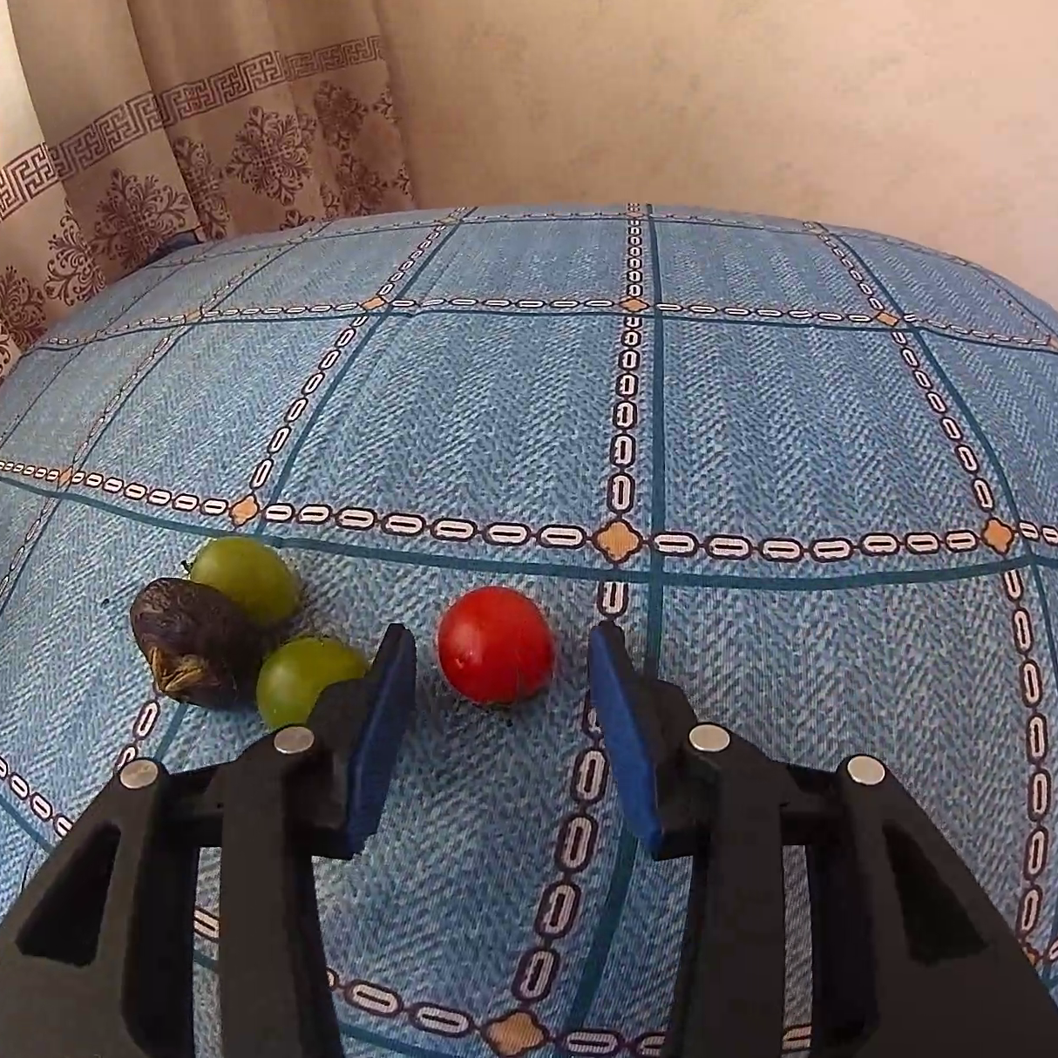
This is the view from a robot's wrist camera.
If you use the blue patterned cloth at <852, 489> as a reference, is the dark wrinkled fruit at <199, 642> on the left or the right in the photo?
Left
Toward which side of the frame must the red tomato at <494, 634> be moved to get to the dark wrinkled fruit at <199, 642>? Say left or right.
Left
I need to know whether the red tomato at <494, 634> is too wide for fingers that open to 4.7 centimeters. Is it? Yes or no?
No
